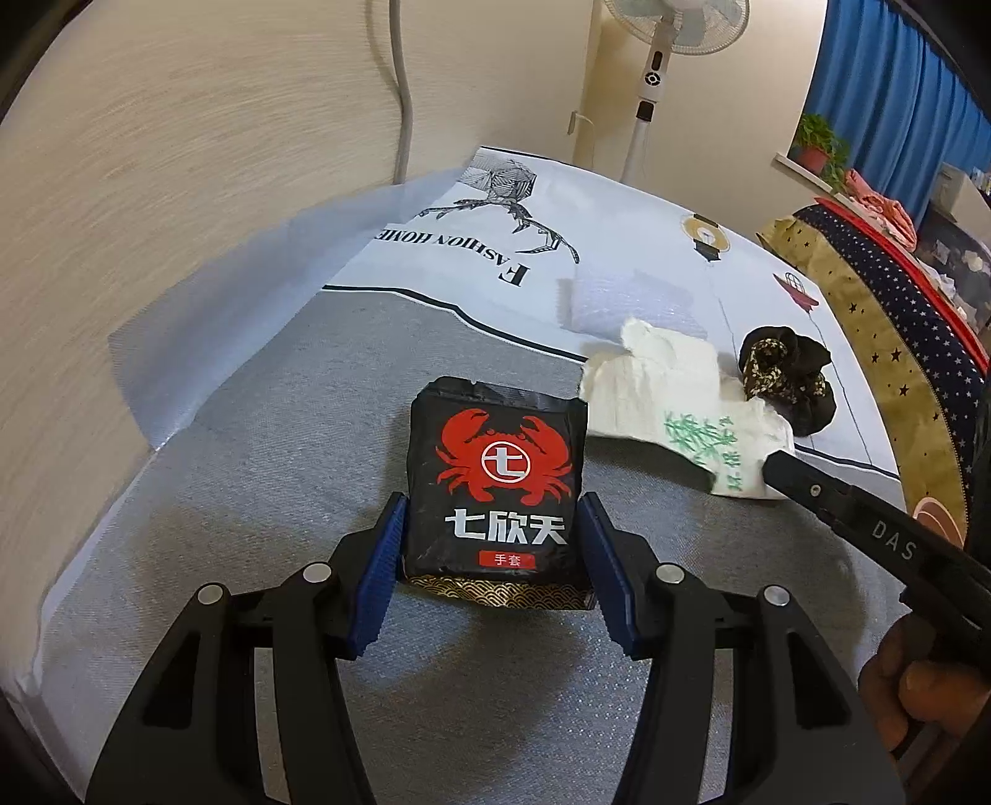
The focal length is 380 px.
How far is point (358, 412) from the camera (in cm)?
16.3
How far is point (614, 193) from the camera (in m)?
0.370
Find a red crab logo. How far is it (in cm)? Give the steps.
Position in the image: (528, 459)
Edges: (437, 452), (569, 462)
Size in pixels = sqrt((569 - 437)^2 + (462 - 452)^2) = 132 px
True size ≈ 4.6 cm
Depth = focal length * true size / size in pixels = 380 * 4.6 / 132 = 13.2 cm
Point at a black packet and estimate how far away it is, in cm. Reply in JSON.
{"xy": [493, 459], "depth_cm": 12.6}
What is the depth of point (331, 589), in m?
0.070
